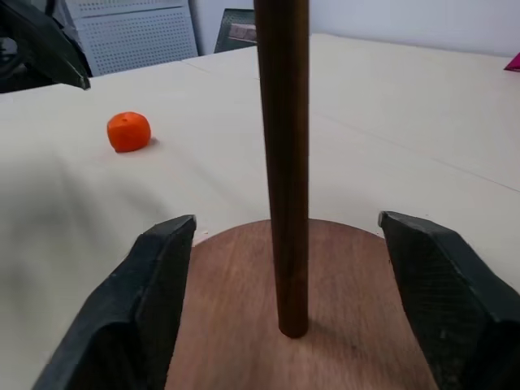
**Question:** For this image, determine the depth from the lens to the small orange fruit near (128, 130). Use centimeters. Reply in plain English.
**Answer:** From the viewpoint of this photo, the small orange fruit near (128, 130) is 31.5 cm away.

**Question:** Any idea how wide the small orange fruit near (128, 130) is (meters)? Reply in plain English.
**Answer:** Side to side, the width of the small orange fruit near (128, 130) is about 0.041 m.

